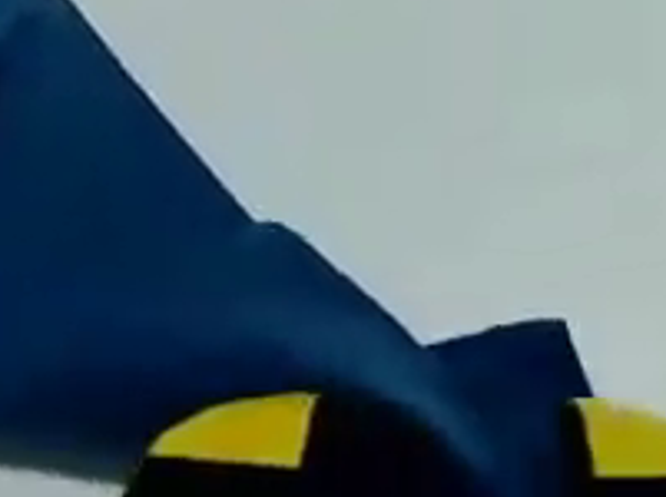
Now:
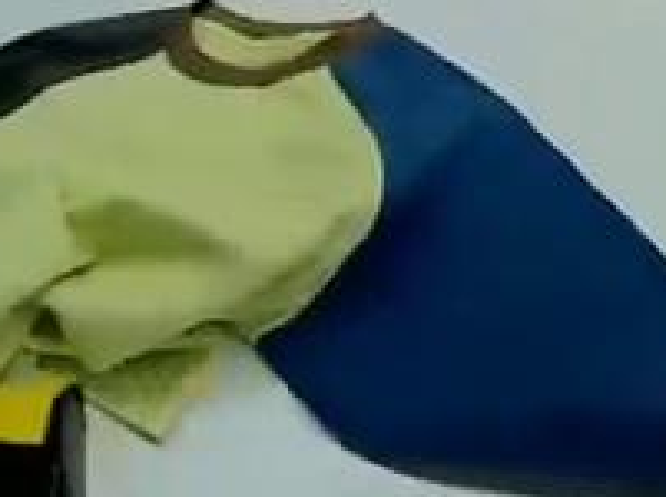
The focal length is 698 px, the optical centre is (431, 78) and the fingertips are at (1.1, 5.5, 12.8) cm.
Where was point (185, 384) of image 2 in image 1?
out of view
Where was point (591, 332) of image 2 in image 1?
[101, 265]
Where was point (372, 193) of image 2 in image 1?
out of view
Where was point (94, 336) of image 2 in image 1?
out of view
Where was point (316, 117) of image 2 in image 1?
out of view
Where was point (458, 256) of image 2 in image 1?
out of view
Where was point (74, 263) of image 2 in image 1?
out of view
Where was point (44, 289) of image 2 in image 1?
out of view
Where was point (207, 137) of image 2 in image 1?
out of view
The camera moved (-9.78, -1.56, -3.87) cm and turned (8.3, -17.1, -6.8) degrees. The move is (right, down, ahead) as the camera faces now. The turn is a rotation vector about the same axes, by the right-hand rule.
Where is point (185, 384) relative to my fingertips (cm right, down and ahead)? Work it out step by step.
Same point in image 1: out of view, so can't triangulate
Estimated depth ≈ 22.2 cm
Right of the camera ≈ -8.8 cm
Down from the camera ≈ 10.9 cm
From the fingertips = (right, down, depth) - fingertips = (-8.8, 10.9, 22.2) - (1.1, 5.5, 12.8) = (-9.9, 5.4, 9.4) cm
Between the fingers? no
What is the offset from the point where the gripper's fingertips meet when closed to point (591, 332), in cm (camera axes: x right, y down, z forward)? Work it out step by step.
Same point in image 1: (101, 265)
Lens distortion: too large to triangulate
Estimated depth ≈ 21.7 cm
Right of the camera ≈ 5.3 cm
Down from the camera ≈ 8.5 cm
From the fingertips = (right, down, depth) - fingertips = (5.3, 8.5, 21.7) - (1.1, 5.5, 12.8) = (4.2, 3.0, 8.9) cm
Between the fingers? no
